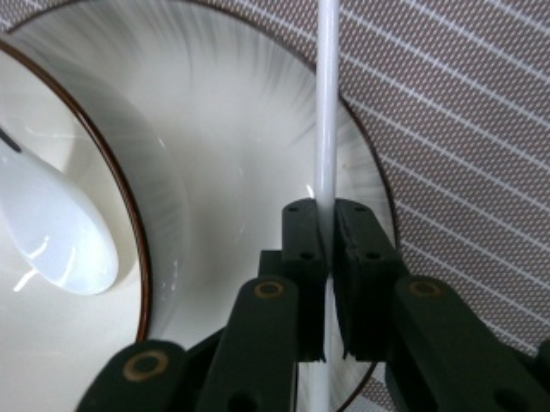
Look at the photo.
Input: For the spot at pixel (262,299) and the spot at pixel (452,112), whose distance to the camera is larger?
A: the spot at pixel (452,112)
B: the spot at pixel (262,299)
Output: A
Input: Tell me if the spot at pixel (542,189) is beyond 5 cm from the camera.
A: No
B: Yes
Output: B
Input: How far apart are the spot at pixel (509,392) and the spot at pixel (380,258) in real space, point to point?
A: 3 cm
B: 2 cm
C: 1 cm
D: 6 cm
Output: A
Input: I'm trying to figure out if the spot at pixel (61,199) or the spot at pixel (380,258) is closer to the camera. Which?
A: the spot at pixel (61,199)
B: the spot at pixel (380,258)
Output: B
Input: What depth would a depth sensor at the camera report for the spot at pixel (509,392)?
A: 5 cm
B: 2 cm
Output: A
